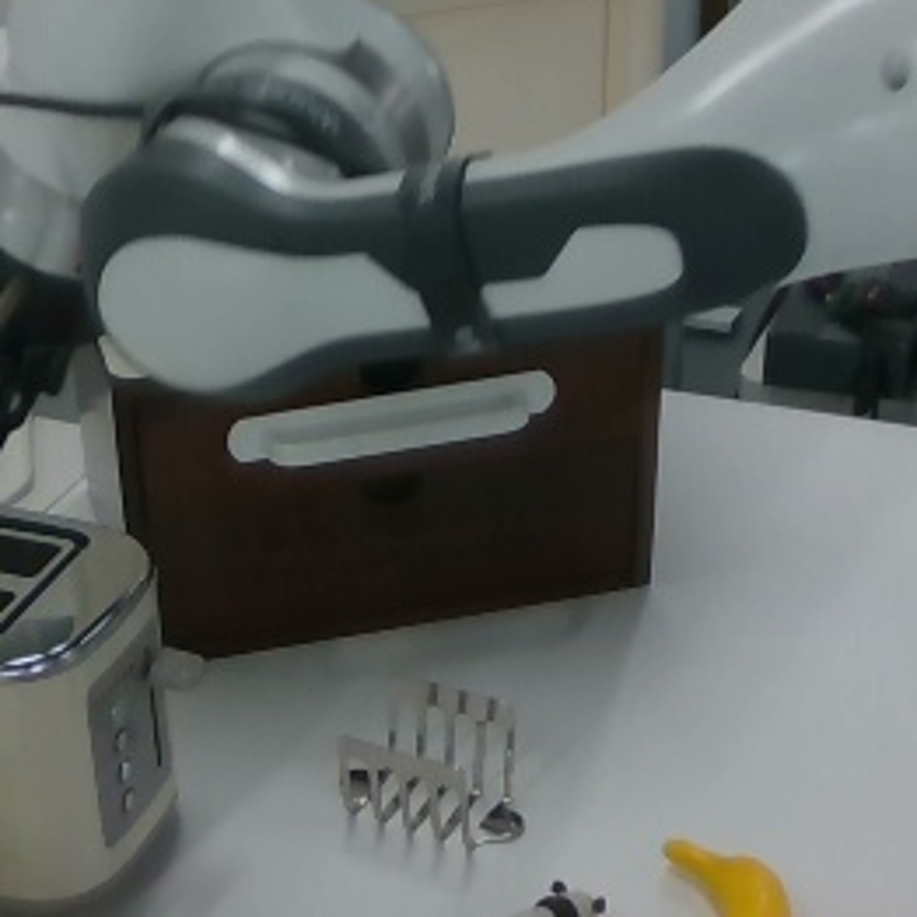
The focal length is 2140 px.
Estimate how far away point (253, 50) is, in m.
0.796
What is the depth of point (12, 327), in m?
0.937
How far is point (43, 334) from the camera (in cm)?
93.8
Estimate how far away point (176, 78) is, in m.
0.812
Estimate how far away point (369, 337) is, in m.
0.741
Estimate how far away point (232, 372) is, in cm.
76.6
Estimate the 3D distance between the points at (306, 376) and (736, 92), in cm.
18.1
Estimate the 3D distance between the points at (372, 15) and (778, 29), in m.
0.180
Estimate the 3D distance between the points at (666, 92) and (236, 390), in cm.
18.6
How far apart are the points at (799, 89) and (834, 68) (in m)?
0.012
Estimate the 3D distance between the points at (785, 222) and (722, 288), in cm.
3.0
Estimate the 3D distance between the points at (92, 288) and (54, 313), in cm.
15.3
